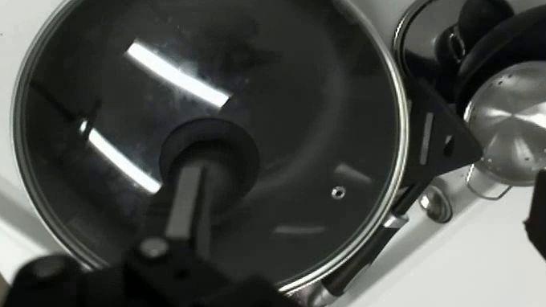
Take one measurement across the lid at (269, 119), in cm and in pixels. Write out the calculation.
Real span ≈ 24.1 cm
Endpoints: (18, 86), (405, 137)
Apparent span = √((405 - 18)² + (137 - 86)²) = 390 px
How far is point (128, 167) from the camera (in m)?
0.477
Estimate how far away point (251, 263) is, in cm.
42.8
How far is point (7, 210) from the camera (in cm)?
50.2
